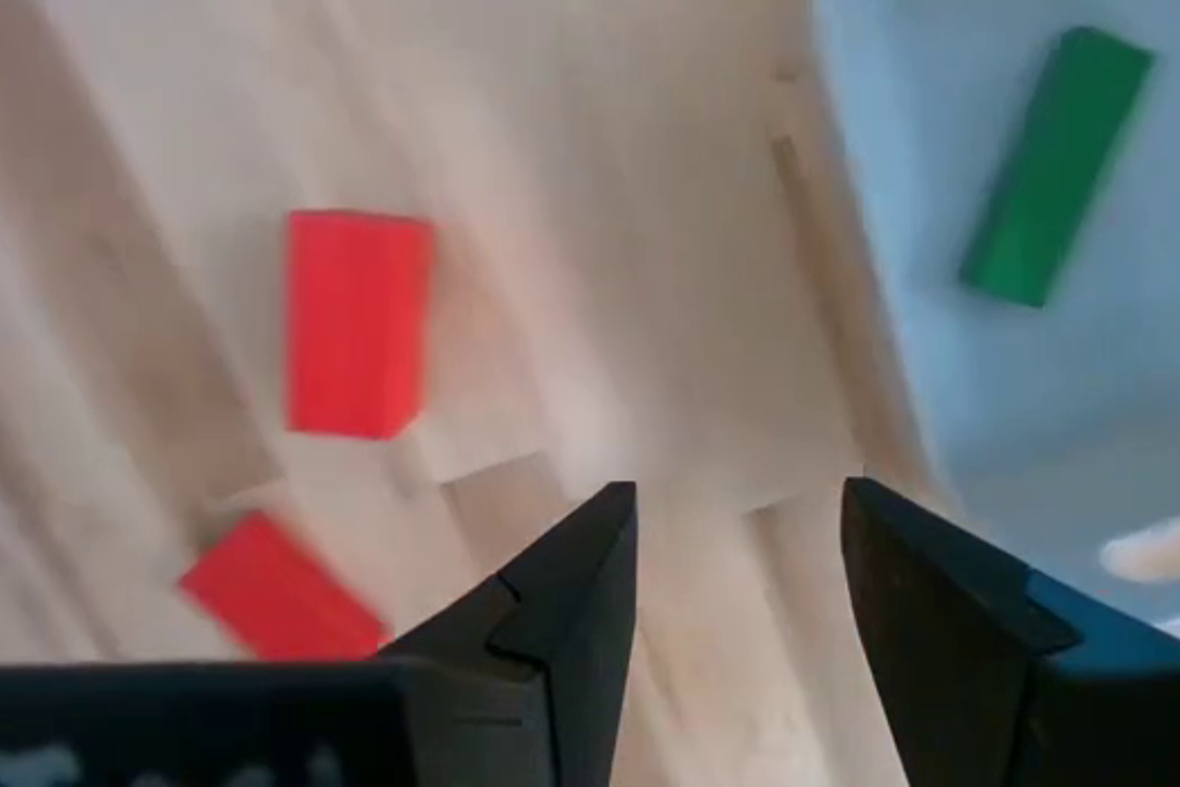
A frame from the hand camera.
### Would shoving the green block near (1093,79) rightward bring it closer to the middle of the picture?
No.

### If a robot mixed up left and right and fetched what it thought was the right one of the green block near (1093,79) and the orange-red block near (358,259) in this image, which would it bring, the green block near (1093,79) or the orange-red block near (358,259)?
The orange-red block.

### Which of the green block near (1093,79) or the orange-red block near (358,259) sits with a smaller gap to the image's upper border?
The green block.

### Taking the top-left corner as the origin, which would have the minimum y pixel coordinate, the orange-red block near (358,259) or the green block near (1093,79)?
The green block.

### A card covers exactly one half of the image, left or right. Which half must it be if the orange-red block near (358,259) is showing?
Right.

